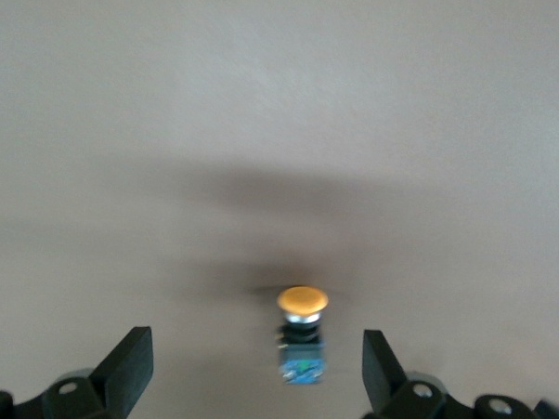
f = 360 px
What distance separates the button at [301, 336] from point [8, 147]? 28.9 cm.
depth from camera for the button at [301, 336] 29.8 cm.
distance from camera to point [171, 198]? 30.7 cm.
Find the distance between point [171, 198] and point [453, 241]. 25.0 cm.
Where along the depth axis is point [402, 330], counting from the camera? 33.3 cm.
How far away does point [90, 166] sit from the point where this was shot? 30.2 cm.
how far away is point [90, 166] from point [402, 330] 31.3 cm.
